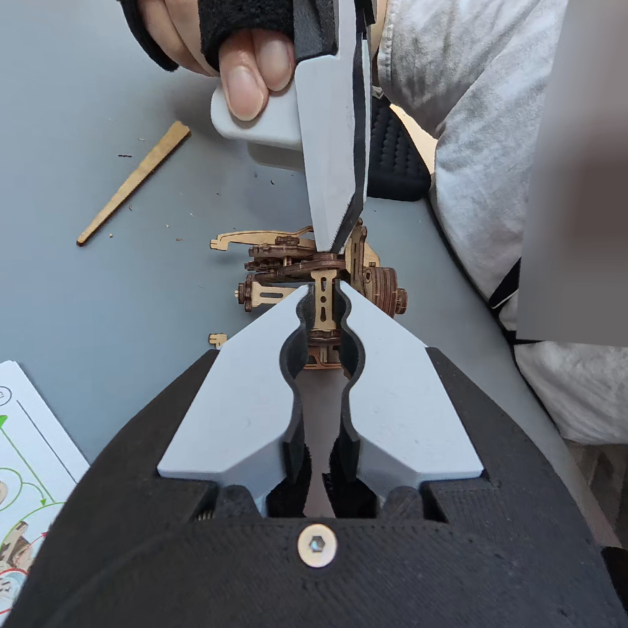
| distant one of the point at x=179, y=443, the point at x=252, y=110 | the point at x=252, y=110 |
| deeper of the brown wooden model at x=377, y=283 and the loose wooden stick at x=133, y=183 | the loose wooden stick |
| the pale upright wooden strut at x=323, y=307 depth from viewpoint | 13.7 cm |
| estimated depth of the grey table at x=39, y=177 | 14.6 cm |
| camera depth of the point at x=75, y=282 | 13.7 cm |
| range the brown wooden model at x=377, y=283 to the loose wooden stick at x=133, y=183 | 12.8 cm |
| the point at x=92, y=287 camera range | 14.0 cm |
